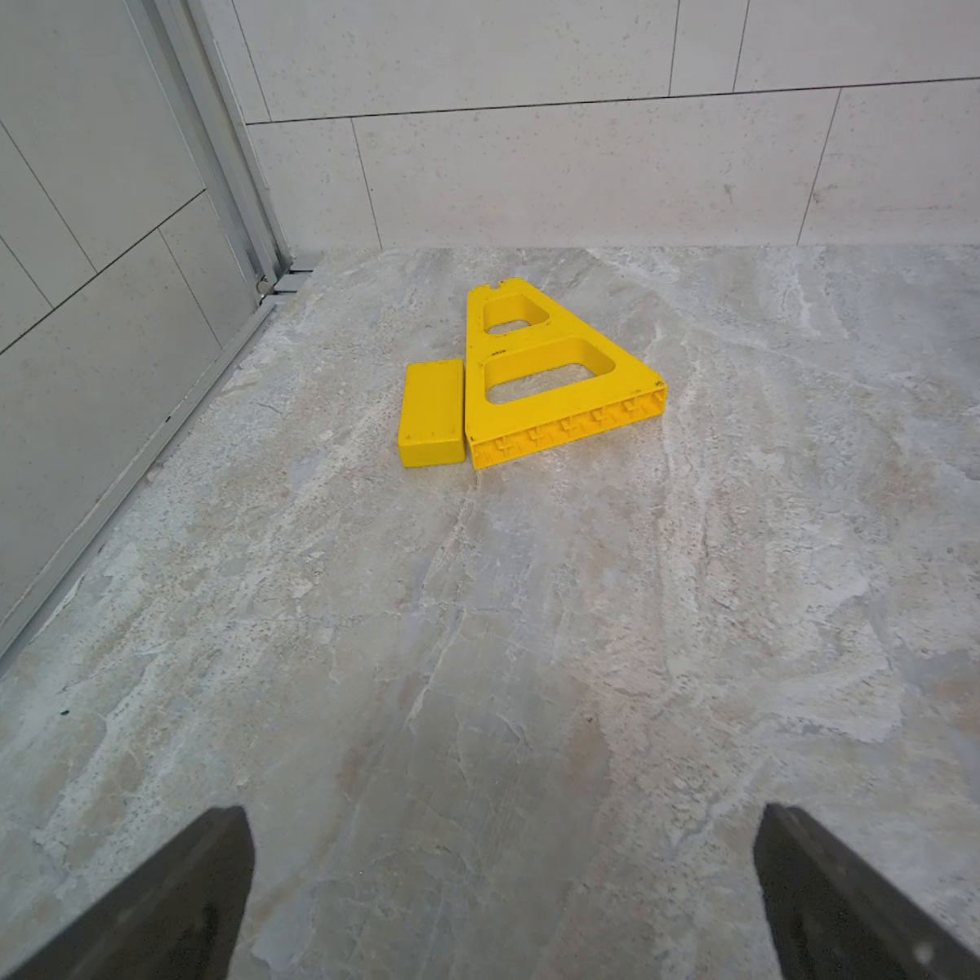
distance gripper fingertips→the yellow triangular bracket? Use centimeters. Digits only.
16.9
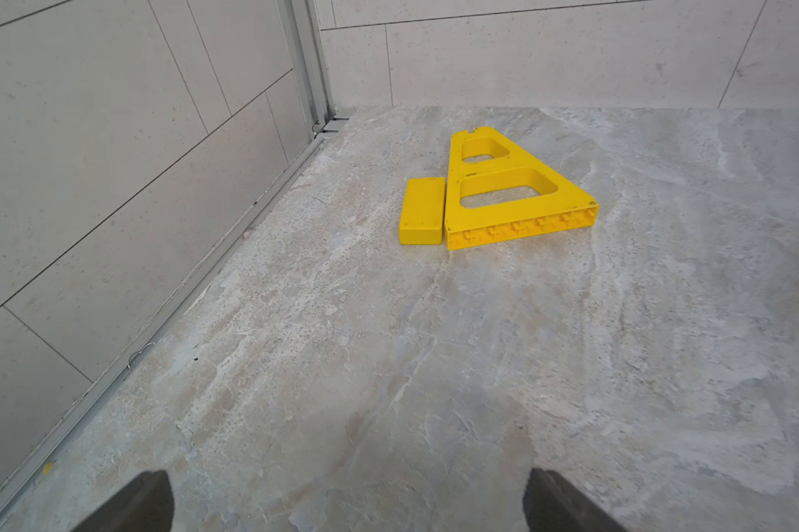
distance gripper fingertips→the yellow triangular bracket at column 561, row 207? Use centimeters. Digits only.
21.9
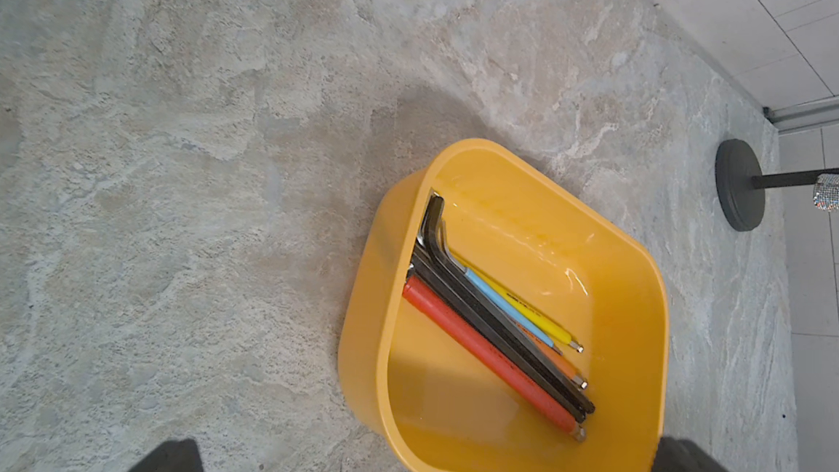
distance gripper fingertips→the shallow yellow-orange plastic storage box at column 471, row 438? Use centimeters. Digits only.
24.0
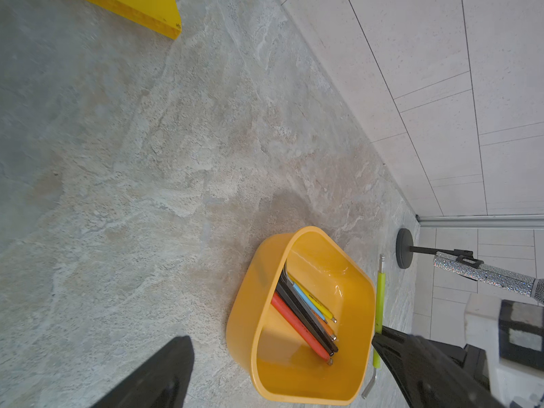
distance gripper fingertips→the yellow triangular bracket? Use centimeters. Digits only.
24.9
